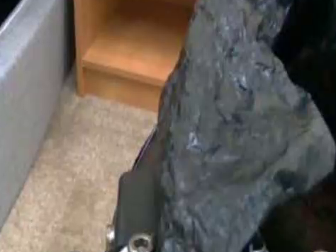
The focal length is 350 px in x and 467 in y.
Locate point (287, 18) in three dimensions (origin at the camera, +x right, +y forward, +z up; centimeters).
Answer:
(5.0, 15.2, 3.3)

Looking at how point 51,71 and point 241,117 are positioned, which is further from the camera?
point 51,71

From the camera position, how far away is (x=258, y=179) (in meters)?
0.10

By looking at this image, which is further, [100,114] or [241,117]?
[100,114]

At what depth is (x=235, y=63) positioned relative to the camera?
0.12 meters

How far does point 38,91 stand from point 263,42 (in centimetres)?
51.7

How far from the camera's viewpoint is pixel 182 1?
0.92 metres

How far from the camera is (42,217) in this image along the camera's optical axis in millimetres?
528

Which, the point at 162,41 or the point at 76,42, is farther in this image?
the point at 162,41

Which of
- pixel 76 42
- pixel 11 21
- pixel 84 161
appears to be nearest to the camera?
pixel 11 21

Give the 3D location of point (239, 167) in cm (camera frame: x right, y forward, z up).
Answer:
(2.1, 10.4, -0.9)

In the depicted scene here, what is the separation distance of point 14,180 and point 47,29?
205mm

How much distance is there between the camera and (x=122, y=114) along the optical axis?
0.72m

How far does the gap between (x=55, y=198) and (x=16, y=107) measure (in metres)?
0.13

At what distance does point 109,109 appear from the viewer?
0.72m

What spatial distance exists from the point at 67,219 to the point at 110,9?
1.419 feet

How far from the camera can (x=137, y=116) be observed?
2.359 feet

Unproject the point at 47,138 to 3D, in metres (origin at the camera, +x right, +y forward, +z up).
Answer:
(-0.229, 0.647, -0.018)

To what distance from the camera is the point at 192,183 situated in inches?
4.04

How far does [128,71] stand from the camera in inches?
27.65

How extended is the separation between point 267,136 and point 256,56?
0.03 metres

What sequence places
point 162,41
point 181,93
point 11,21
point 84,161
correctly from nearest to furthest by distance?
point 181,93 → point 11,21 → point 84,161 → point 162,41
